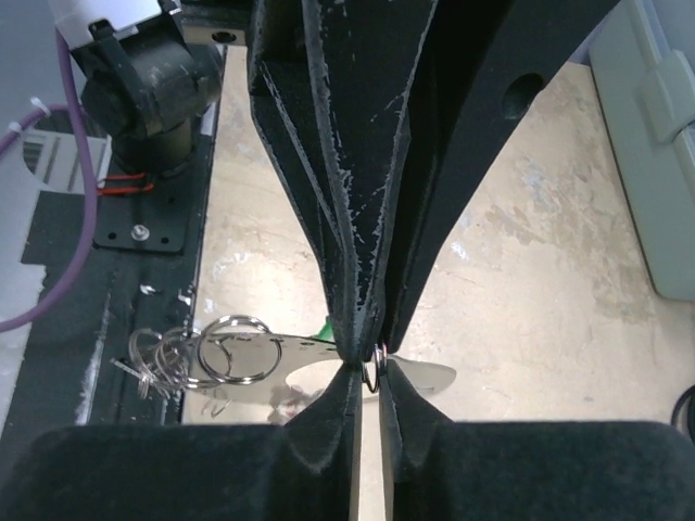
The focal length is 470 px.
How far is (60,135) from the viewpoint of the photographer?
0.428m

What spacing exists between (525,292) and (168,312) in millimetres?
340

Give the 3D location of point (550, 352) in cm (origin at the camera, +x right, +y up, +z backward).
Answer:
(20.2, -9.1, -45.5)

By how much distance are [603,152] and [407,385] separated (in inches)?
23.73

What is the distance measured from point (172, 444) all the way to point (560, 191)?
0.589 m

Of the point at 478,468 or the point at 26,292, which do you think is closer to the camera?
the point at 478,468

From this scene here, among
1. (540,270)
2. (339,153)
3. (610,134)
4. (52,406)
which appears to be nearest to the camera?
(339,153)

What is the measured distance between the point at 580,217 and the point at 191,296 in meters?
0.435

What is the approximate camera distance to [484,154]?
94 millimetres

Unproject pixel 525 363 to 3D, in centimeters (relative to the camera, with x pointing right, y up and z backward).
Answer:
(17.2, -9.9, -44.4)

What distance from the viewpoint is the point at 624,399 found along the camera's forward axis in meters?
0.451

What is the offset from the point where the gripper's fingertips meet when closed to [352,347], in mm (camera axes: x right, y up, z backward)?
(-6, 5, 24)

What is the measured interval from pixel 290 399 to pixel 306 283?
0.103 metres

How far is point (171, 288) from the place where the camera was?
398mm

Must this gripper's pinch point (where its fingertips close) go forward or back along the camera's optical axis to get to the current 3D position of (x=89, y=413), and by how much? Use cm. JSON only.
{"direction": "forward", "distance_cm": 19.7}

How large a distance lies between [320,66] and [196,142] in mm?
405

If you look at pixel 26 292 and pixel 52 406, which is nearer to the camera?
pixel 52 406

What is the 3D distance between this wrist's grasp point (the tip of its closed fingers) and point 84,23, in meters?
0.285

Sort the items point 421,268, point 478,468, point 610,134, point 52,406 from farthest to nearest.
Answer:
point 610,134, point 52,406, point 421,268, point 478,468

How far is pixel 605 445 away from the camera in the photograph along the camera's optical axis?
32 mm

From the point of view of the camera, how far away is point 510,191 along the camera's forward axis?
53.1 centimetres

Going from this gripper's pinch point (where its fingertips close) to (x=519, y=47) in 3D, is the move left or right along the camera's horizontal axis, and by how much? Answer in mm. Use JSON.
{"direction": "right", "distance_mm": 21}

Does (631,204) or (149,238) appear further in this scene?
(631,204)

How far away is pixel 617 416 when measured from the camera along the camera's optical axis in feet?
1.451

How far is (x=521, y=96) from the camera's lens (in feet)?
0.283

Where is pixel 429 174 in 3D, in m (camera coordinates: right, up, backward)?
(0.017, 0.017, -0.095)

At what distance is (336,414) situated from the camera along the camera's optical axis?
0.306 ft
